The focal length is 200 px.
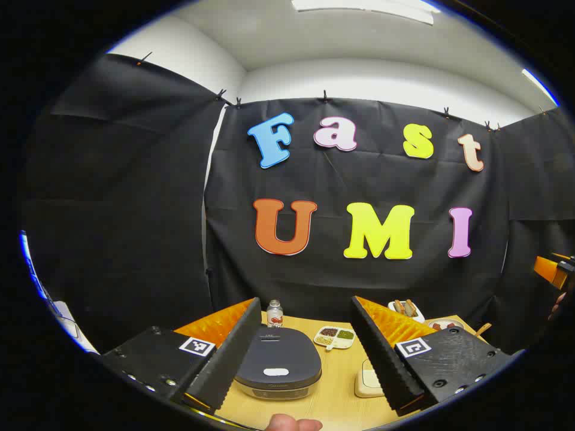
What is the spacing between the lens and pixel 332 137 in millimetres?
939

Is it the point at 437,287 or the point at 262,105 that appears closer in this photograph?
the point at 437,287

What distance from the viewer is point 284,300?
0.898 m

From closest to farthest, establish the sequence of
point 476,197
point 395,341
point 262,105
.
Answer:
point 395,341, point 476,197, point 262,105

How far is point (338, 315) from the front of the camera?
0.837 metres

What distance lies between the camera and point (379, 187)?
0.877 m

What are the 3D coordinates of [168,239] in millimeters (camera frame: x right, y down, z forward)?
(-601, 133, 812)

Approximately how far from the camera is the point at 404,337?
6.5 centimetres

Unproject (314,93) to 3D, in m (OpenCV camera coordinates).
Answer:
(0.145, -0.897, 0.993)

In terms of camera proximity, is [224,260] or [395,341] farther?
[224,260]

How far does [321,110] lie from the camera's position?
3.147 feet

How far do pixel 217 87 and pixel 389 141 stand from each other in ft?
3.827

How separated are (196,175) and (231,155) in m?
0.240

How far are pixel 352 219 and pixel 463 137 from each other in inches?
39.05

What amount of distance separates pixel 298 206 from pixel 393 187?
507 mm

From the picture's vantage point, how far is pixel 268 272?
0.929 meters

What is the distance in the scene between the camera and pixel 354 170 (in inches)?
35.80

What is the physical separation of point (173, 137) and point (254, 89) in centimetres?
73.0

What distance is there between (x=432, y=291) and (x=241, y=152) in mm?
1384

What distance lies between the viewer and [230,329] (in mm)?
92

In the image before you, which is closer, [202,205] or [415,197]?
[415,197]

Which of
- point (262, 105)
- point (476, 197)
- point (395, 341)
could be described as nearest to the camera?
point (395, 341)

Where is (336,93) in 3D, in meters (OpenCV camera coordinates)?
(0.285, -0.895, 0.964)
